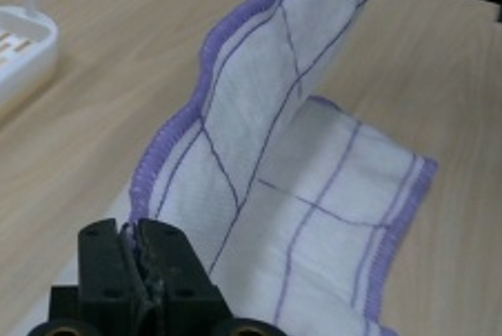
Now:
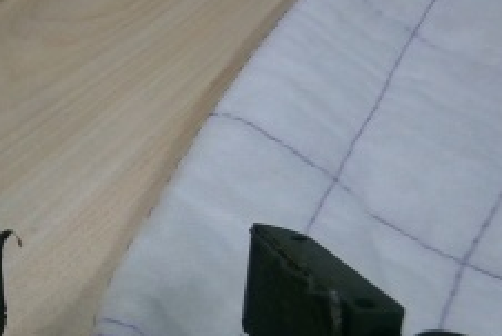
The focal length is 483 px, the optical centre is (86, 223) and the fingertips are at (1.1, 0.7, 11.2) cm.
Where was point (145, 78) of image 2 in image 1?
[57, 219]
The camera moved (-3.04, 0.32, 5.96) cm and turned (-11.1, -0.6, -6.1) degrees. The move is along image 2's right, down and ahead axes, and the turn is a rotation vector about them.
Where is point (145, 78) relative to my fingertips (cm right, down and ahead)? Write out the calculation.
Match in image 1: (57, 219)
Lens distortion: small
Corrected for the turn = (57, 219) rotated by (11.1, 0.6, 6.1) degrees = (67, 121)
Parallax in x = 67 - 145 = -78 px
Pixels from centre = 67 - 86 = -19 px
Depth = (focal length * move right - pixels from centre * move ahead) / parallax = (483 * (-3.04) - (-19) * 5.96) / (-78) = (-1468.32 - (-113.24)) / (-78) = -1355.08 / (-78) = 17.4 cm
Right of the camera = (x - centre x) * depth / focal length = (145 - 86) * 17.4 / 483 = 2.1 cm
Down from the camera = (y - centre y) * depth / focal length = (78 - 223) * 17.4 / 483 = -5.2 cm
From the fingertips = (right, down, depth) - fingertips = (2.1, -5.2, 17.4) - (1.1, 0.7, 11.2) = (1.0, -5.9, 6.2) cm
Between the fingers? no
